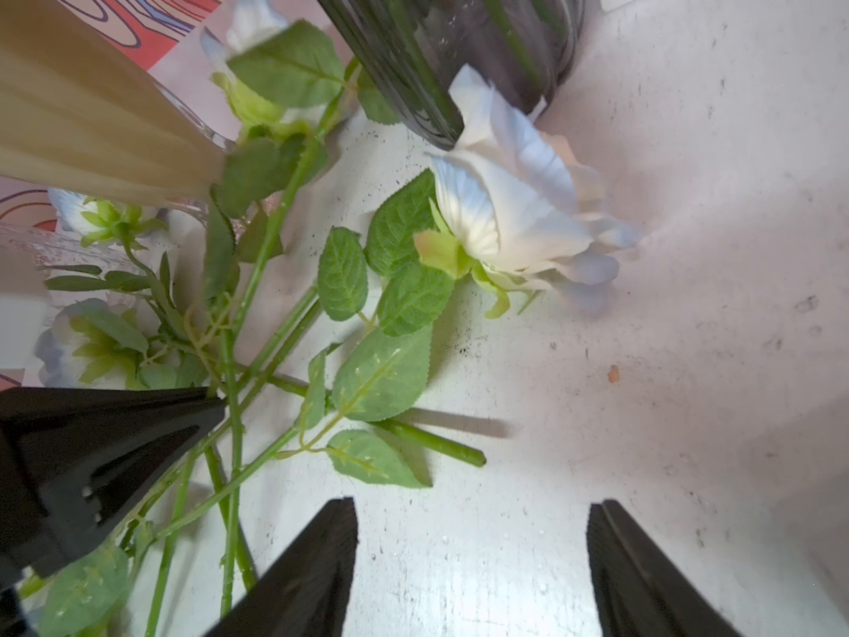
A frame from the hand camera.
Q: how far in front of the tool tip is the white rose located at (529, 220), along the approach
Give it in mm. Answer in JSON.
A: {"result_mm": 54}
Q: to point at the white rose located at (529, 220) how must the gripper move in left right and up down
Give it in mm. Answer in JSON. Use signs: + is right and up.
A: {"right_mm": 15, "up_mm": 63}
